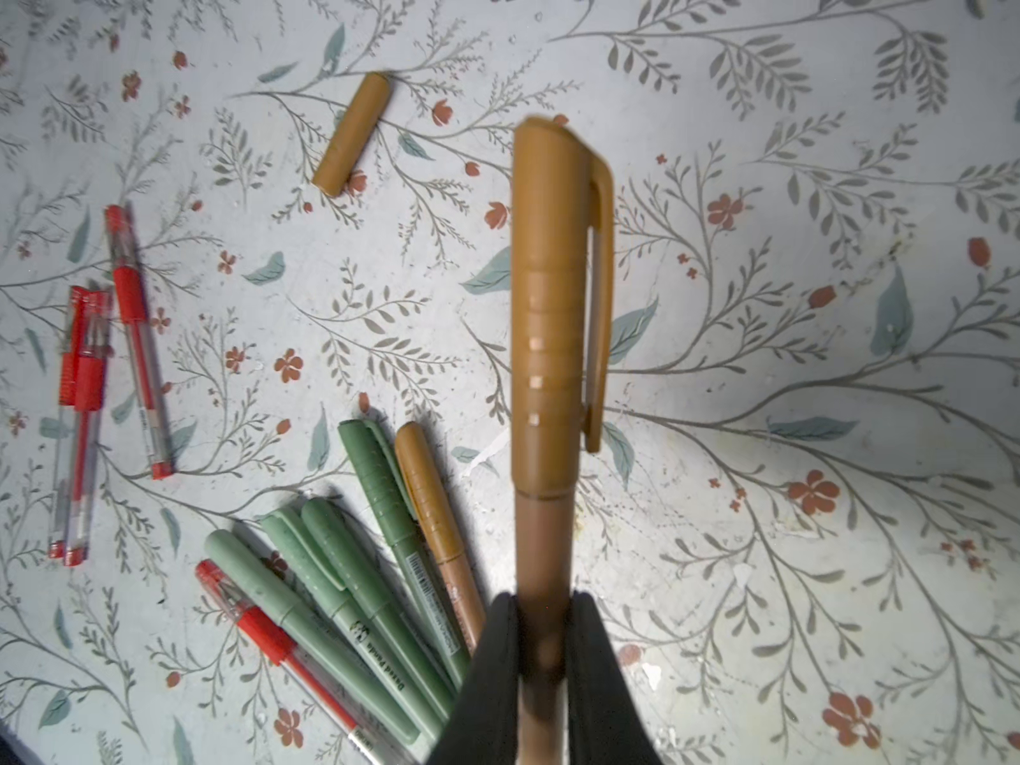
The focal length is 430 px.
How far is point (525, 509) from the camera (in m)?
0.071
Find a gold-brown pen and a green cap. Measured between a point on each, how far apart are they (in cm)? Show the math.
Gold-brown pen: at (417, 468), depth ≈ 18.8 cm
Green cap: at (362, 437), depth ≈ 19.7 cm
Offset across the image ≈ 3.0 cm
Depth offset = 19.7 − 18.8 = 0.9 cm
Straight-line distance = √(offset across the image² + depth offset²) = √(3.0² + 0.9²) = 3.1 cm
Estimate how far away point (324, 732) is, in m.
0.209
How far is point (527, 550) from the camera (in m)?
0.073
